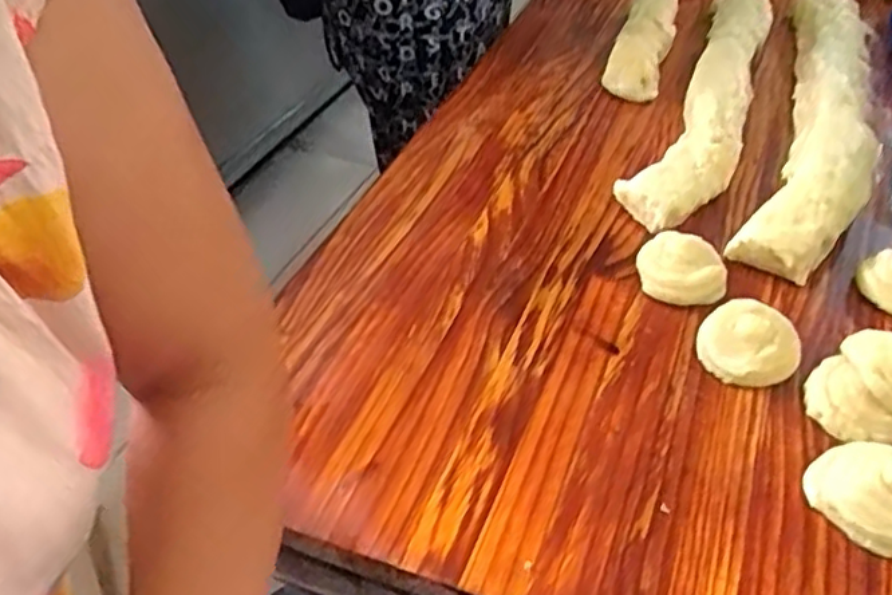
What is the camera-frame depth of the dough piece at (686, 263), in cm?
72.1
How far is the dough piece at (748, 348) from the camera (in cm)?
65.6
